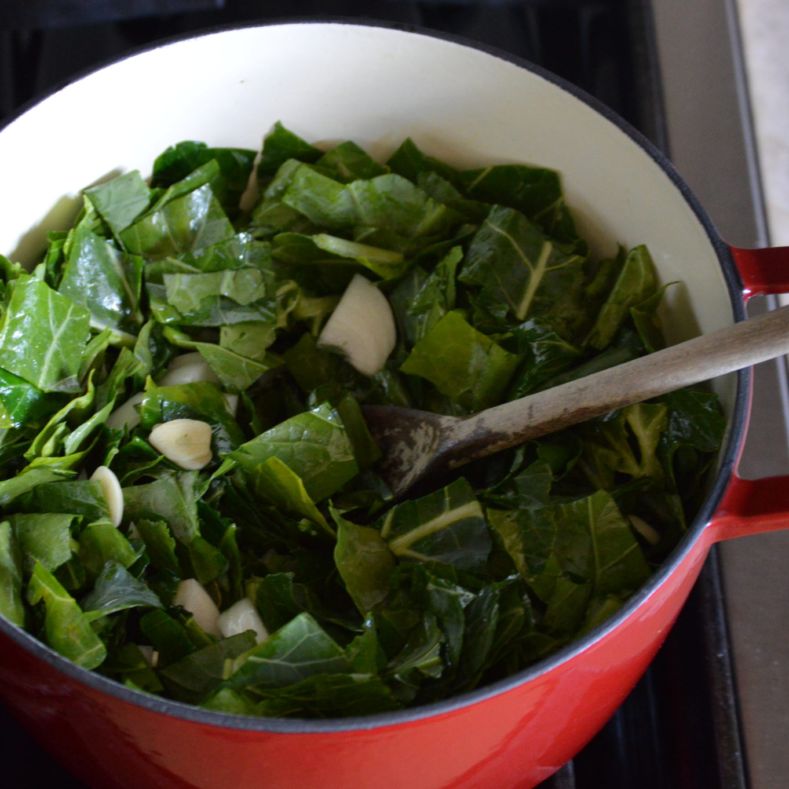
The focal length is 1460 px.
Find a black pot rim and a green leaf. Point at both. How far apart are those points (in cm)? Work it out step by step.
Black pot rim: at (304, 723), depth ≈ 35.7 cm
Green leaf: at (368, 205), depth ≈ 49.8 cm
Gap in the image plane ≈ 14.7 cm
Depth gap = 49.8 - 35.7 = 14.1 cm
Distance = √(gap in the image plane² + depth gap²) = √(14.7² + 14.1²) = 20.4 cm
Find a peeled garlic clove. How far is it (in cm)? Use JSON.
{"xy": [362, 327], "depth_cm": 48.6}
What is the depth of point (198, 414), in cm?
46.7
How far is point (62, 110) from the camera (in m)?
0.461
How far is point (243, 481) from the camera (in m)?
0.456
